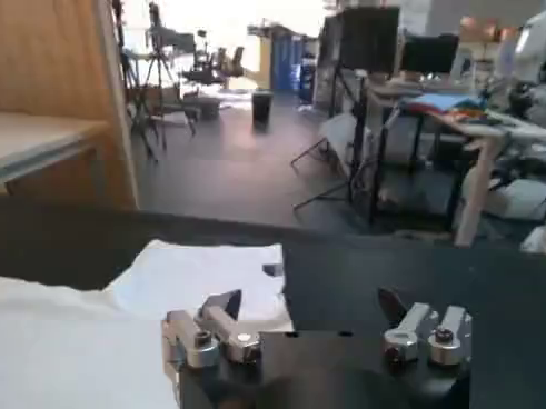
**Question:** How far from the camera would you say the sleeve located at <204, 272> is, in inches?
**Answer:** 17.3 in

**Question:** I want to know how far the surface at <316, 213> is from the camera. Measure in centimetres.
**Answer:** 252.3 cm

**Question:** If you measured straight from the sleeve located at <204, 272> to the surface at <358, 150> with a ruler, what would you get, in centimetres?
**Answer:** 199.6 cm

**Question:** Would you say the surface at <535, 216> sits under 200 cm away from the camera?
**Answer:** no

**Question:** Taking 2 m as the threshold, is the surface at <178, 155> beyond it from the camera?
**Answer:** yes

